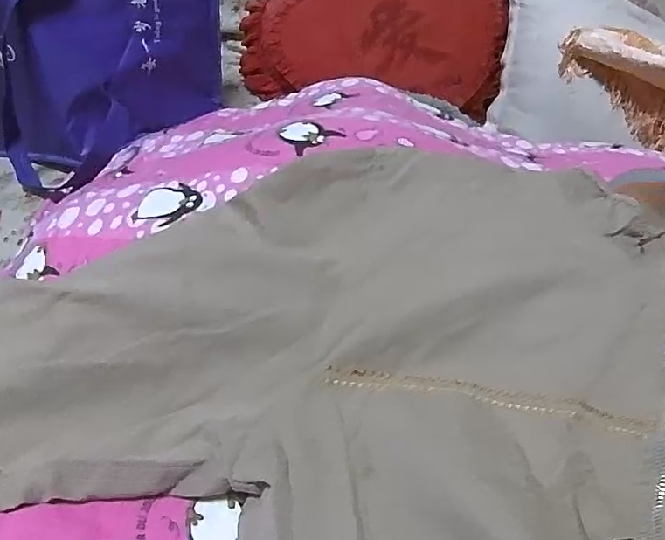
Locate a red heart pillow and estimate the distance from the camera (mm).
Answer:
[384,24], 740 mm

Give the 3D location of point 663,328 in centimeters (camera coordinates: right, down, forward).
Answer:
(18.9, 2.5, 26.7)

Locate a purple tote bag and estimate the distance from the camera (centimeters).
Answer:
(87,38), 48.0 centimeters

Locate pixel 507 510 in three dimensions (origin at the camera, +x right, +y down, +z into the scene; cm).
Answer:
(6.8, 9.2, 18.6)

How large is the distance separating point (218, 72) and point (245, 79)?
0.197 m

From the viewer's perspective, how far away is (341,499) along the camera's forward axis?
0.658 feet

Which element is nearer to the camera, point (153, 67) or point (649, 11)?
point (153, 67)

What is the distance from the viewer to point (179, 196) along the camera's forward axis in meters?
0.362

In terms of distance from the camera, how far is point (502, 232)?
0.975 feet

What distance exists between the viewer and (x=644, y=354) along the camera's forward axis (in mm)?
259

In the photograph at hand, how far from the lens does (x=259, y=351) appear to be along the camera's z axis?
254 millimetres

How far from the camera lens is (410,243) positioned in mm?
292

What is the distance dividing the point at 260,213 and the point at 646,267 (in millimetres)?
230

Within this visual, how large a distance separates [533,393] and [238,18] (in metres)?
0.853

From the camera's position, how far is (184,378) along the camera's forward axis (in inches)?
9.70

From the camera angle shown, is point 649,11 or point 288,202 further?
point 649,11

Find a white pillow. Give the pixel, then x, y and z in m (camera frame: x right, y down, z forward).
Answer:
[536, 58], at (0.282, -0.318, 0.700)

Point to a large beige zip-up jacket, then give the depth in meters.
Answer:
(481, 378), 0.252 meters

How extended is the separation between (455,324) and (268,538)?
13.9cm

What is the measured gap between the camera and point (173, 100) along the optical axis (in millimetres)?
586

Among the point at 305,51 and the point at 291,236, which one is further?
the point at 305,51
